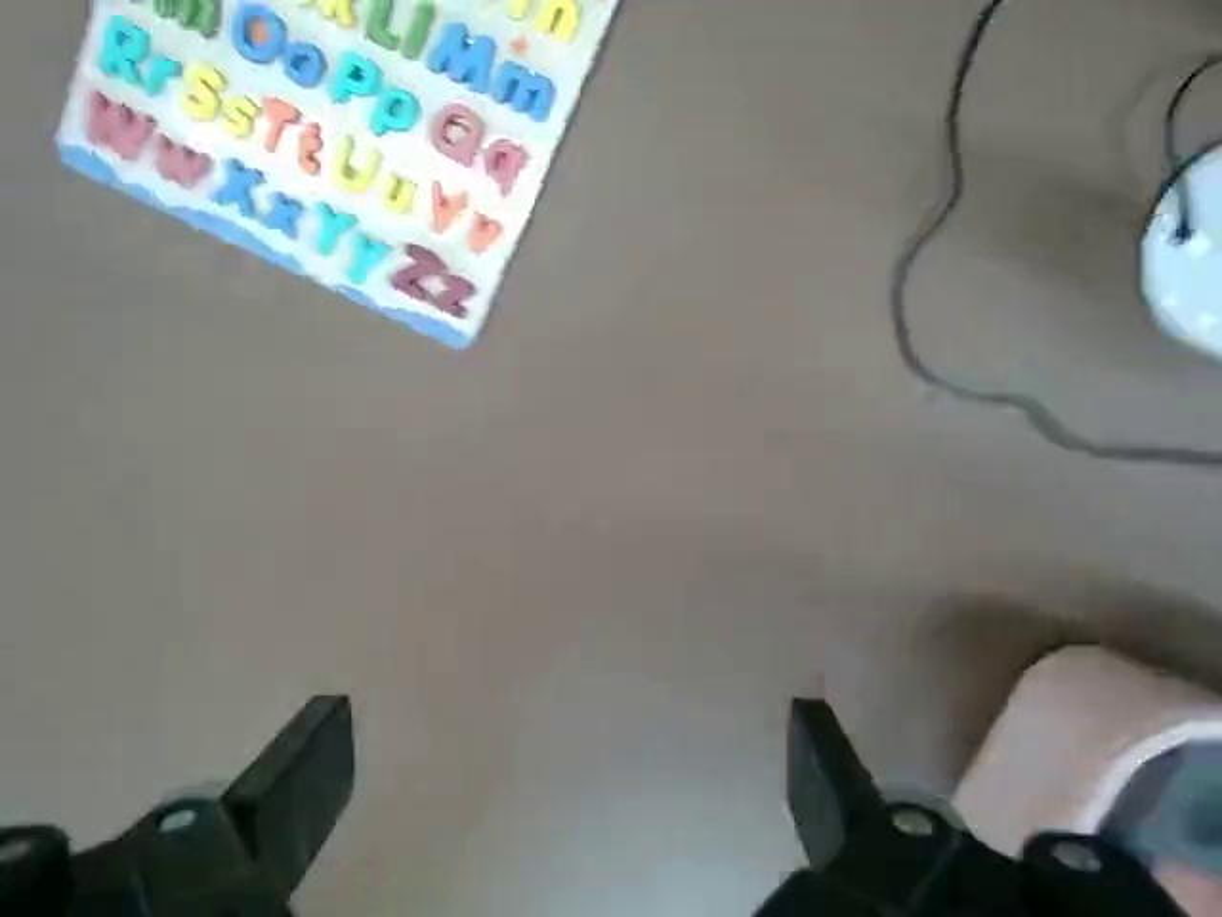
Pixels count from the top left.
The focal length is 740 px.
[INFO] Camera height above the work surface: 512 millimeters.
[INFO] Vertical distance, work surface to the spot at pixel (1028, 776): 84 millimeters.
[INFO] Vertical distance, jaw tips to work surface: 373 millimeters.
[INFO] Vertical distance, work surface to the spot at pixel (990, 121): 0 millimeters.
